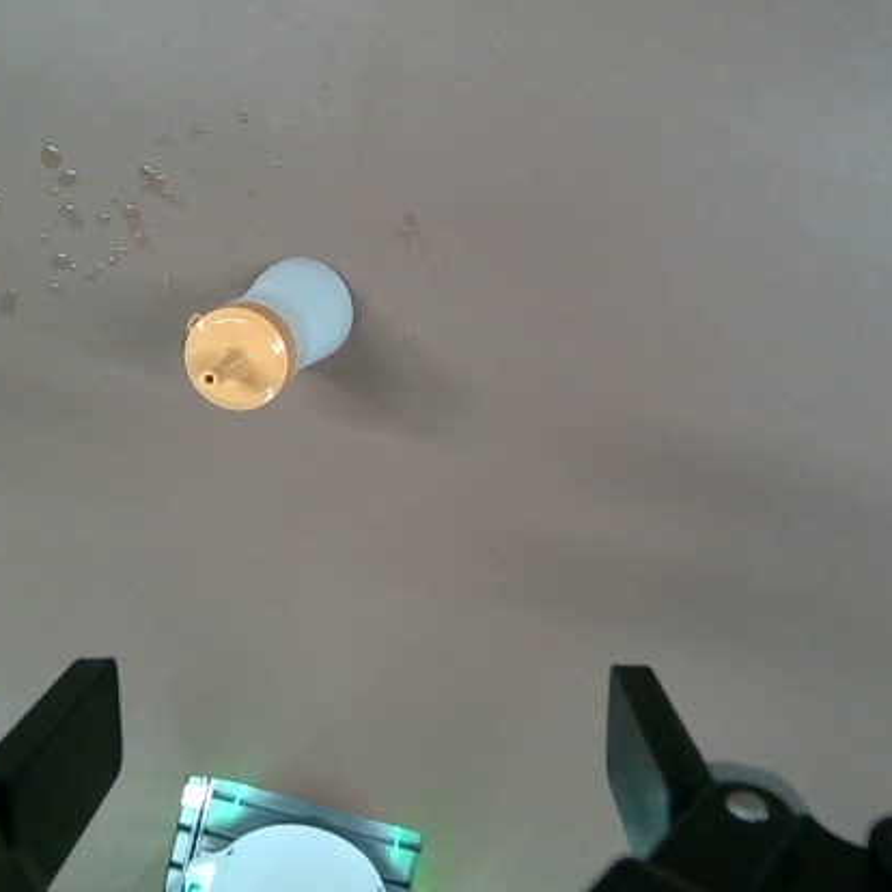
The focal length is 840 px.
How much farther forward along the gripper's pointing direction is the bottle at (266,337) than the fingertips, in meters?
0.253
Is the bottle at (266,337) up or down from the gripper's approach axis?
up
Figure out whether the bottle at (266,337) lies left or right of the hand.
left
